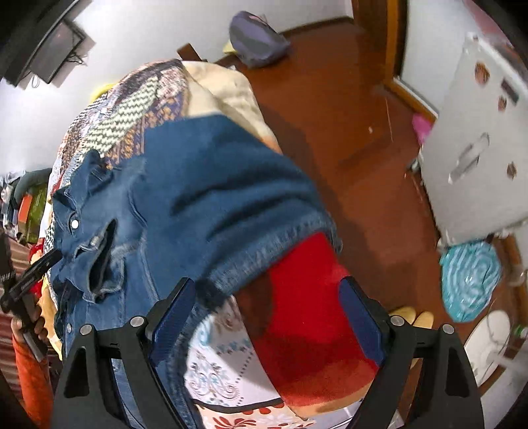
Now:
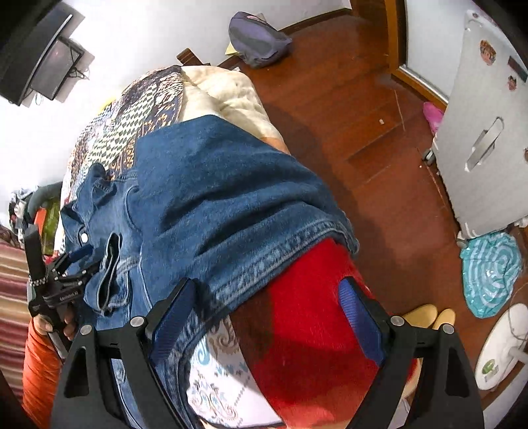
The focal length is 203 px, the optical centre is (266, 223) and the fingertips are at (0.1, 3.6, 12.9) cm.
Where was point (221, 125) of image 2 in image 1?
[229, 125]
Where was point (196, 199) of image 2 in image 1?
[206, 189]
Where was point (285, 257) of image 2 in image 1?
[285, 245]
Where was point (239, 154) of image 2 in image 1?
[245, 152]
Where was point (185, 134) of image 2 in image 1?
[196, 130]
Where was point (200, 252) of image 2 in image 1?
[208, 237]
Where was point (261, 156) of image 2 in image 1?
[263, 155]
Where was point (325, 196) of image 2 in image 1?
[316, 196]
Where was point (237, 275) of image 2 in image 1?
[242, 259]
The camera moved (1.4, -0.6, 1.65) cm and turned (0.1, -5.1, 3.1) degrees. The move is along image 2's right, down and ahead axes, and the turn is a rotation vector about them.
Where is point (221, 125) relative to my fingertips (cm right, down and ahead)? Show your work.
Match in image 1: (229, 125)
Lens distortion: noticeable, but triangulation still works here
Corrected for the turn = (229, 125) rotated by (-0.1, 5.1, -3.1) degrees = (242, 128)
Disparity in x = 242 - 221 = 21 px
Pixels from centre = 242 - 266 = -24 px
Depth = (focal length * move right - pixels from centre * move ahead) / disparity = (203 * 1.4 - (-24) * 1.65) / 21 = (284.2 - (-39.6)) / 21 = 323.8 / 21 = 15.4 cm
Right of the camera ≈ -3.8 cm
Down from the camera ≈ -8.2 cm
From the fingertips = (right, down, depth) - fingertips = (-3.8, -8.2, 15.4) - (0.1, 3.6, 12.9) = (-3.9, -11.8, 2.5) cm
Between the fingers? no
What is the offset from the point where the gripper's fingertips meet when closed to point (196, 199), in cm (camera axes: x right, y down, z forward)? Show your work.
Match in image 1: (206, 189)
Lens distortion: small
Corrected for the turn = (206, 189) rotated by (-0.1, 5.1, -3.1) degrees = (224, 193)
Disparity in x = 224 - 196 = 28 px
Pixels from centre = 224 - 266 = -42 px
Depth = (focal length * move right - pixels from centre * move ahead) / disparity = (203 * 1.4 - (-42) * 1.65) / 28 = (284.2 - (-69.3)) / 28 = 353.5 / 28 = 12.6 cm
Right of the camera ≈ -4.6 cm
Down from the camera ≈ -1.6 cm
From the fingertips = (right, down, depth) - fingertips = (-4.6, -1.6, 12.6) - (0.1, 3.6, 12.9) = (-4.7, -5.2, -0.3) cm
Between the fingers? no
